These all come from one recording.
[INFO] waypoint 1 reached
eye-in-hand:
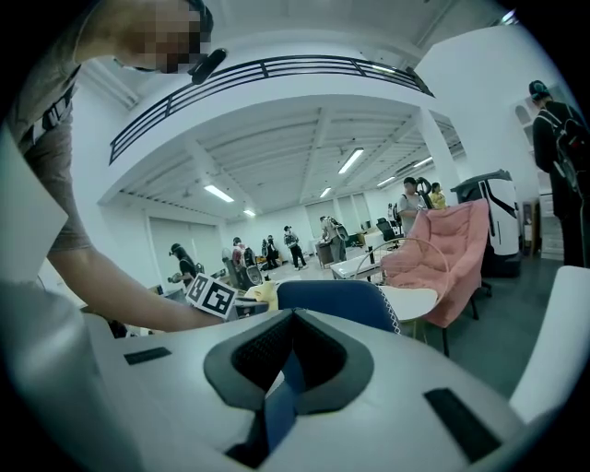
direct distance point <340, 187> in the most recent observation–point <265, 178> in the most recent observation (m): 2.86
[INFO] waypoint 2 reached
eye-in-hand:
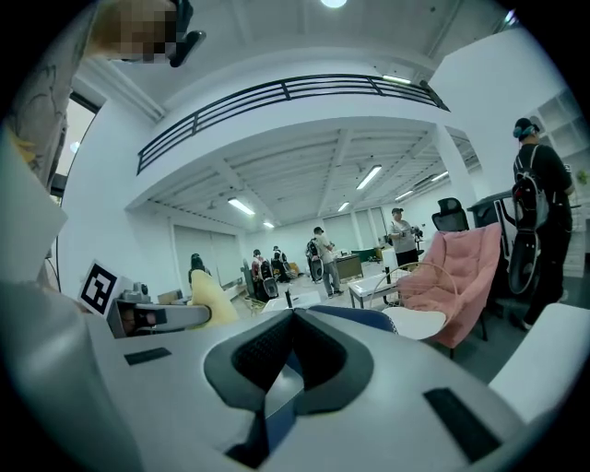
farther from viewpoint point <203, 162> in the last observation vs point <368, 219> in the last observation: point <368, 219> in the last observation
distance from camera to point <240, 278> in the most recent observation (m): 5.36
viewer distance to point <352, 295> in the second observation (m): 1.51
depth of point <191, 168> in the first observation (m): 2.00
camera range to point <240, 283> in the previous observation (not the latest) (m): 3.58
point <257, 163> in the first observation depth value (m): 2.48
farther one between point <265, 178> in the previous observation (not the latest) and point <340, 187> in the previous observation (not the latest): point <340, 187> in the previous observation (not the latest)
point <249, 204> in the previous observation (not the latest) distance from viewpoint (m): 4.62
